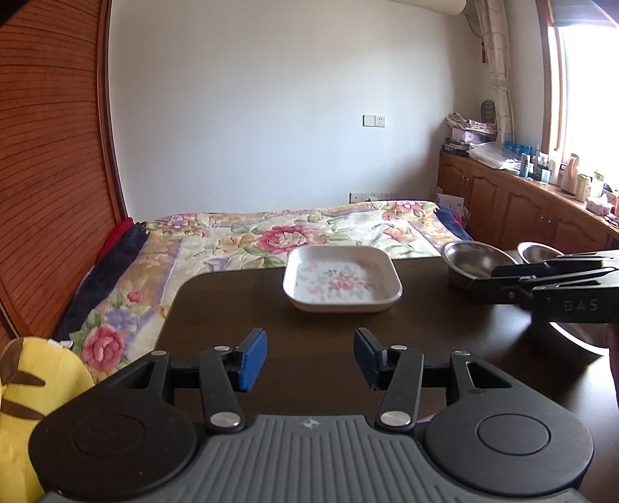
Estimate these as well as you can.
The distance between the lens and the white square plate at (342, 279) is 15.5 in.
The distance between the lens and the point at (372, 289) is 14.7 in.
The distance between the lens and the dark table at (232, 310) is 13.5 in.
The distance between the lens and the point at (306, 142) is 74.5 in.
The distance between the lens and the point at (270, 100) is 66.9 in.
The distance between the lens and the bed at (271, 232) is 46.2 in.
